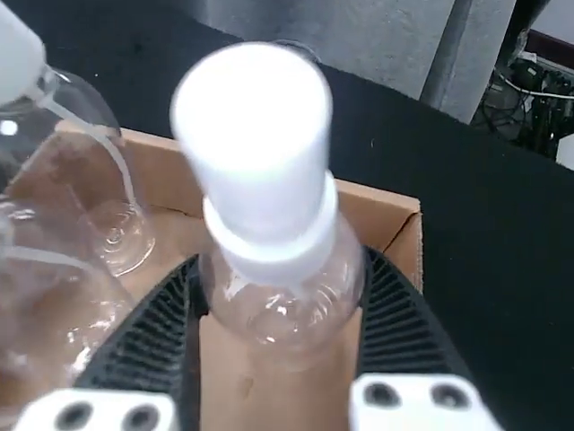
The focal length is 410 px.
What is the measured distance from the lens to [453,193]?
8.73 inches

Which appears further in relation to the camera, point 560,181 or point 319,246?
point 560,181

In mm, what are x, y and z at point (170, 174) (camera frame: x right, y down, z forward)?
(-50, -16, 185)

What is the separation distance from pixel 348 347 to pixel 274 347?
74 millimetres

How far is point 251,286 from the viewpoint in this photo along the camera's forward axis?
0.346 ft

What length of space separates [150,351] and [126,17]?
256 millimetres

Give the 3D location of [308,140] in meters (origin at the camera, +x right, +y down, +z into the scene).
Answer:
(0.004, -0.011, 0.062)

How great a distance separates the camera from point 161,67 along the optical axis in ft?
0.84

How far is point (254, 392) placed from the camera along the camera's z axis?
0.17 m

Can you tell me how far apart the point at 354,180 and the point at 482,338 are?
0.10 m

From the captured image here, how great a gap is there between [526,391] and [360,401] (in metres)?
0.14

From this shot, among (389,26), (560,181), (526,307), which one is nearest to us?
(526,307)

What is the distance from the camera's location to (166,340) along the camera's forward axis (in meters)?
0.10

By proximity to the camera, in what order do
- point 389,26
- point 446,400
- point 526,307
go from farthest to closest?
1. point 389,26
2. point 526,307
3. point 446,400

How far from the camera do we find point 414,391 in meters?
0.08

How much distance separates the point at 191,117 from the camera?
64 mm

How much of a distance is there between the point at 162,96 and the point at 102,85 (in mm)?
37

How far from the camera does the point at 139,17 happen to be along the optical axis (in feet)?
0.91

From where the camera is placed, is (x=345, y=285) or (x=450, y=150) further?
(x=450, y=150)

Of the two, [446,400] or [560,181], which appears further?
[560,181]

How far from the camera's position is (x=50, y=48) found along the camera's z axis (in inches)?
10.16

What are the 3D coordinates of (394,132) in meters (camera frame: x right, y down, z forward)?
(0.066, -0.046, 0.239)

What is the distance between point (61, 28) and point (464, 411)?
305 millimetres
